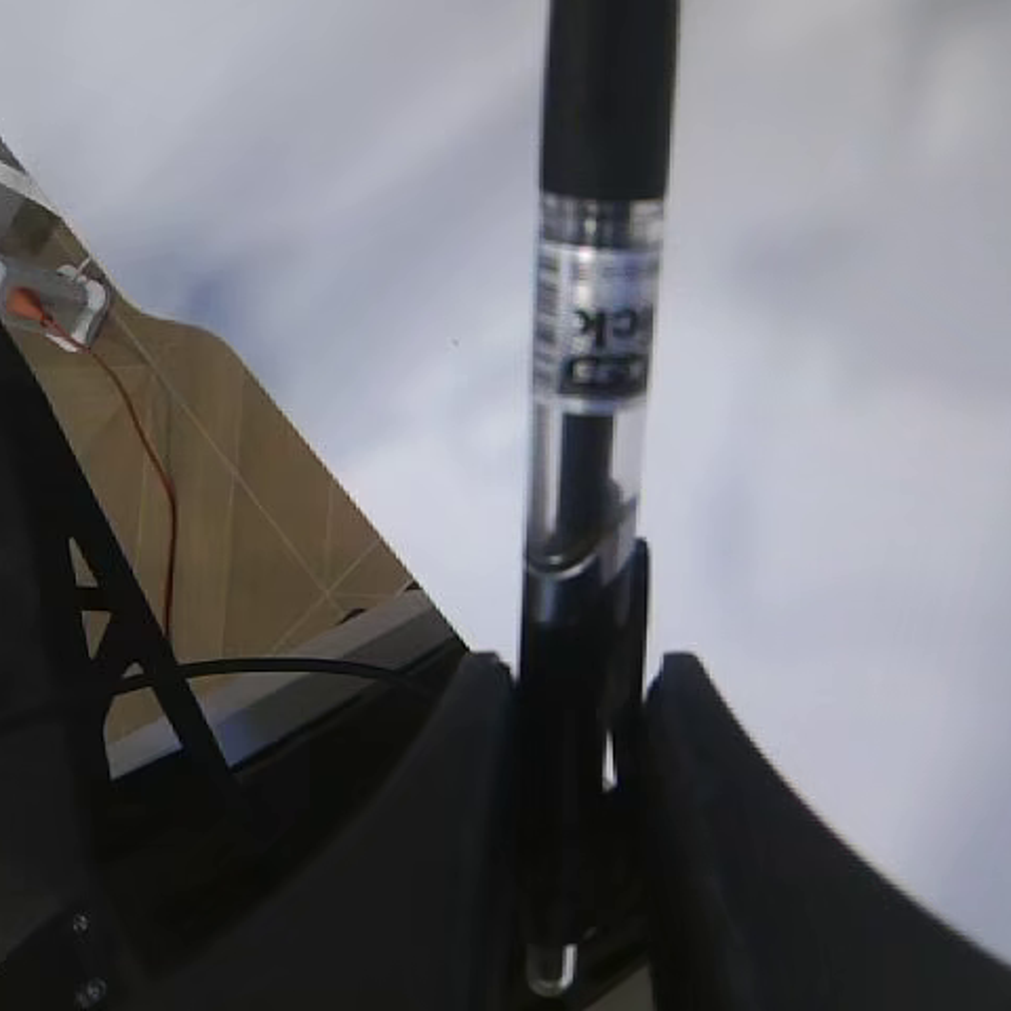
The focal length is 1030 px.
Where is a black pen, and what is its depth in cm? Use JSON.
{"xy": [609, 47], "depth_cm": 8.6}
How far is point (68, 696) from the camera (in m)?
0.505
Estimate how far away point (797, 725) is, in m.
0.348
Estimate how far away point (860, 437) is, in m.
0.352
